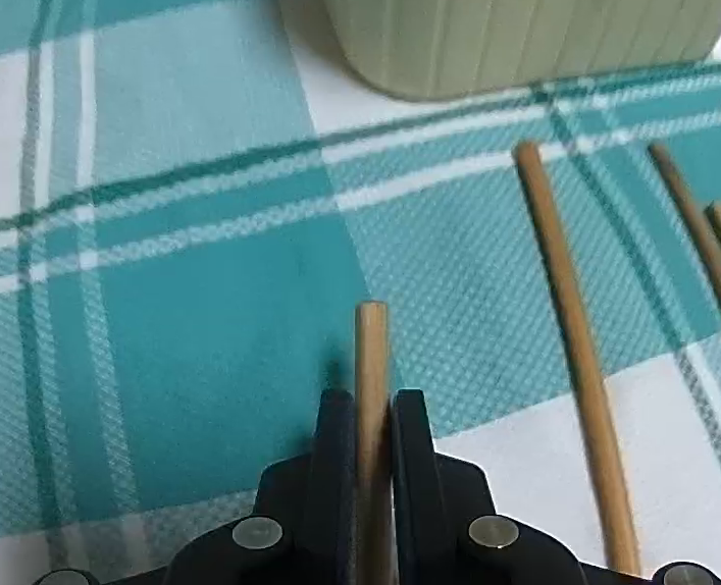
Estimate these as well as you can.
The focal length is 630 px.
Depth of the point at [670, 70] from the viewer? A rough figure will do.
Approx. 8 inches

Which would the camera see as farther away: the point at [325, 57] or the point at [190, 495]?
The point at [325, 57]

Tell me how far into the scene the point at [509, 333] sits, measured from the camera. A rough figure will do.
Approx. 6 inches

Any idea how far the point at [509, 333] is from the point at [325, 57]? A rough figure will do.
Approx. 5 inches

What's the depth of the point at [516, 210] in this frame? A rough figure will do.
Approx. 7 inches

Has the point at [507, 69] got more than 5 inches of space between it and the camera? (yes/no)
Yes

